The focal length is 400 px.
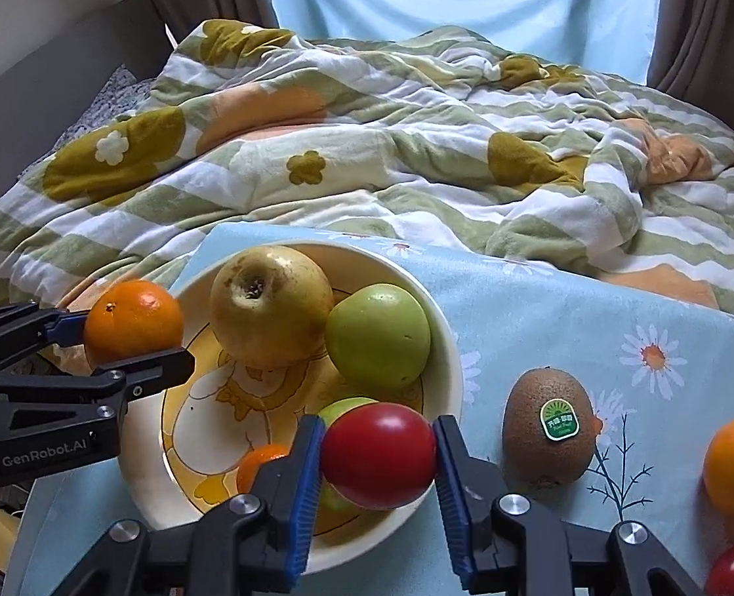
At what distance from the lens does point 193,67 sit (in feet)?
2.686

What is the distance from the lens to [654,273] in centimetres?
44.1

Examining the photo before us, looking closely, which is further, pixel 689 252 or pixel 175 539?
pixel 689 252

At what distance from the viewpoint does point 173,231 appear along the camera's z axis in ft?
2.076

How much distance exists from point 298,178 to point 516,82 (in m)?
0.609

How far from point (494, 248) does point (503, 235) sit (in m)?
0.020

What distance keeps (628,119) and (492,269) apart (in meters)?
0.671

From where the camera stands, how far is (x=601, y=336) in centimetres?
22.9

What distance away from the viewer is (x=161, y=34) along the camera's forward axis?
111.9cm

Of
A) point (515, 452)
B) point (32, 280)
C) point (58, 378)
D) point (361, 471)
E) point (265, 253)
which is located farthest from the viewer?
point (32, 280)

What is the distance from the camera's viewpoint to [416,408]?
0.675 feet

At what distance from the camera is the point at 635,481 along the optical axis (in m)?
0.170

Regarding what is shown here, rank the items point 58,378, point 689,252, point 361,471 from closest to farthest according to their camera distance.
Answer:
point 361,471 < point 58,378 < point 689,252

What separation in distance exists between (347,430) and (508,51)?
116.0 cm

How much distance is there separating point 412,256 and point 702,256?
51.4 centimetres

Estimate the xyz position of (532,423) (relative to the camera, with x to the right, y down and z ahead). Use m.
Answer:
(0.078, 0.059, 0.172)

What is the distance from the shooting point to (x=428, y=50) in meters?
0.915

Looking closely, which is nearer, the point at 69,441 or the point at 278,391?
the point at 69,441

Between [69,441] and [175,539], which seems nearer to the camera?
[175,539]

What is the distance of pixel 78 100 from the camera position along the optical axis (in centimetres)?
89.0

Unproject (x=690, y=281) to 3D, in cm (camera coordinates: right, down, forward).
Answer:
(43.3, -3.1, 41.3)

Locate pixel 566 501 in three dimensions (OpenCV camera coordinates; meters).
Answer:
(0.105, 0.105, 0.173)

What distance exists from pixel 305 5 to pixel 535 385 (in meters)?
1.520
